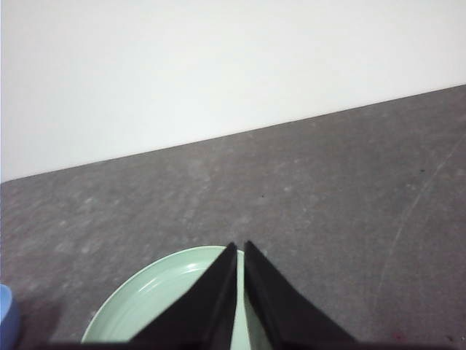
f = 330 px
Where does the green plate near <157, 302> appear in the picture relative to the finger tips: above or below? Below.
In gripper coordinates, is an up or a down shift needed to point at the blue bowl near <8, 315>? down
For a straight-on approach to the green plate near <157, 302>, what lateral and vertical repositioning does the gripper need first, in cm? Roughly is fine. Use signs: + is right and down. (-9, +20)
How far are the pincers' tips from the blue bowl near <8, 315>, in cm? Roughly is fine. 36
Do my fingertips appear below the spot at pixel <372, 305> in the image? No.
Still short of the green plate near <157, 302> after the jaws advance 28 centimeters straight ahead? No.
